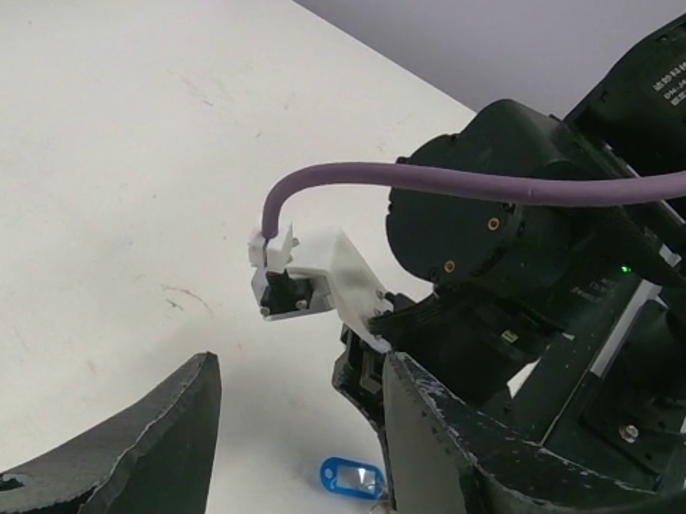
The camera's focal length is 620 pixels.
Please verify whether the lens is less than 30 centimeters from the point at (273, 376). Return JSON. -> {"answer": false}
